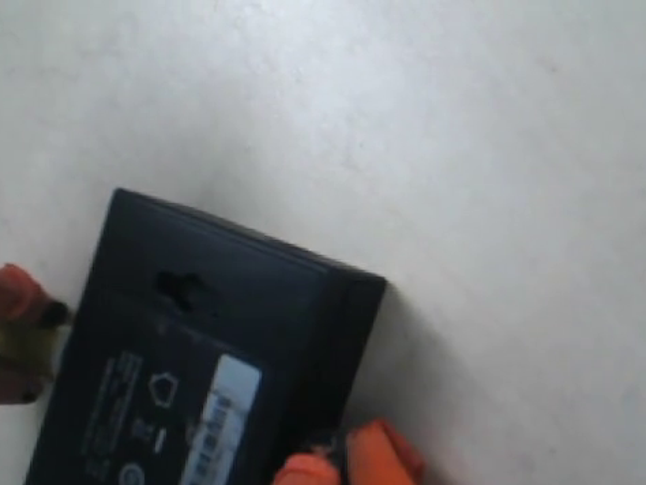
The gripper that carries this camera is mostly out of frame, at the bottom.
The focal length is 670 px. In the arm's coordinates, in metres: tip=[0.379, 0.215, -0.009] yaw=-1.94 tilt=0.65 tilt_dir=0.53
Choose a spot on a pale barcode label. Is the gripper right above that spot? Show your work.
Pale barcode label: at (217, 439)
Going straight down, the gripper lands at: (376, 469)
Error right in the image ≈ -0.014 m
Error up in the image ≈ 0.009 m
Image right, in the arm's axes = (cos(yaw), sin(yaw)) = (cos(-1.94), sin(-1.94)) = (-0.361, -0.933)
Image up, in the arm's axes = (-sin(yaw), cos(yaw)) = (0.933, -0.361)
Move = error right × image right + error up × image up = -0.014 × (-0.361, -0.933) + 0.009 × (0.933, -0.361) = (0.013, 0.010) m
Goal = tip + move = (0.379, 0.215) + (0.013, 0.010) = (0.392, 0.225) m
Length of the move = √(0.013² + 0.010²) = 0.016 m
Lined up (within 0.02 m)? 0.016 < 0.02, so yes
